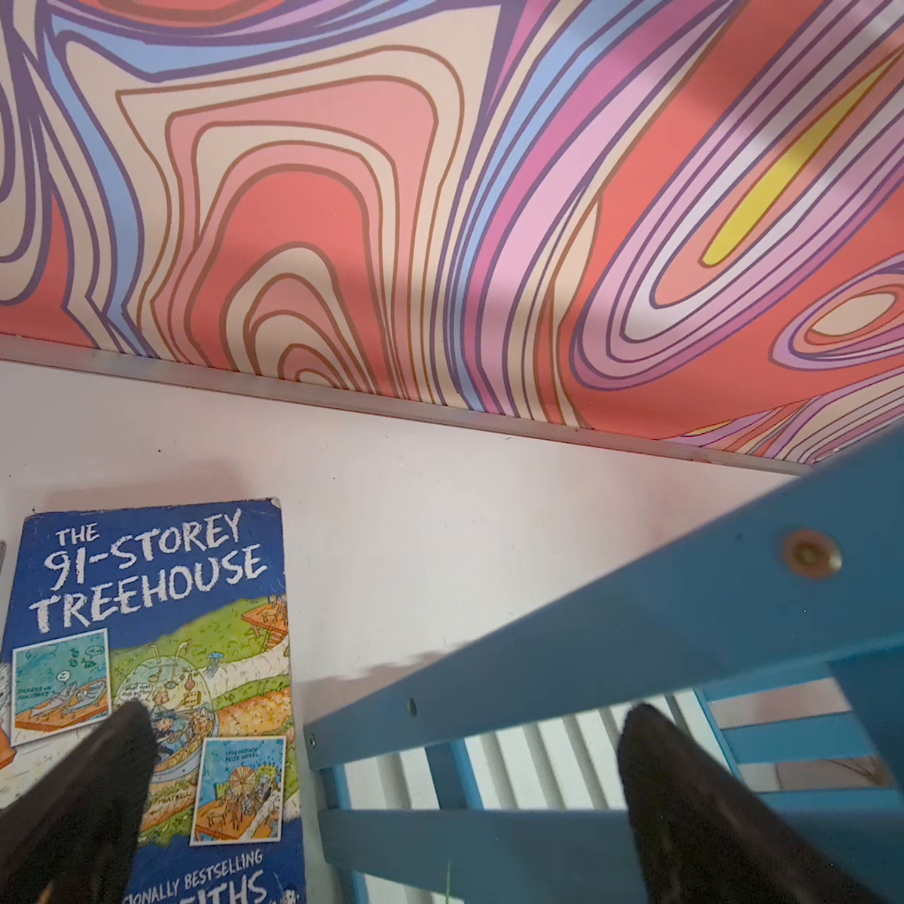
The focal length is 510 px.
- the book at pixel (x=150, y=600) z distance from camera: 259 mm.
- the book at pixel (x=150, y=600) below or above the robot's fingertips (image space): Above.
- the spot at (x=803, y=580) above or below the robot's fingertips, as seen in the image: Above.
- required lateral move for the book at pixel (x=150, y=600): Left.
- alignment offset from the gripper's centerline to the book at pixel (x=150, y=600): 118 mm left; 95 mm down.
